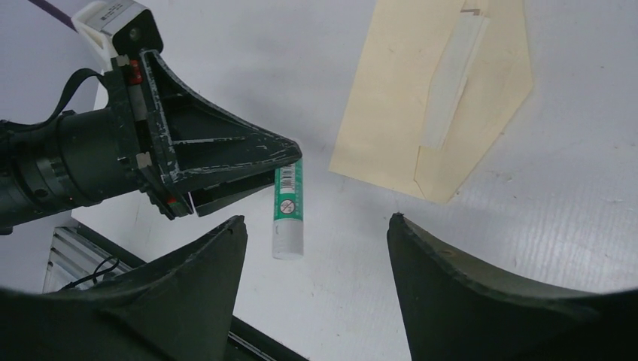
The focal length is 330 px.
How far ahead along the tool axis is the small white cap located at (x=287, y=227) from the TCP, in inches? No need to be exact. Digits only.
1
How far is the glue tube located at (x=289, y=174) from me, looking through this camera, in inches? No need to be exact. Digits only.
8
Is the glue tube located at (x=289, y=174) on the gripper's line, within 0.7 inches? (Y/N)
N.
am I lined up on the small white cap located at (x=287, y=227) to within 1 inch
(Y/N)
N.
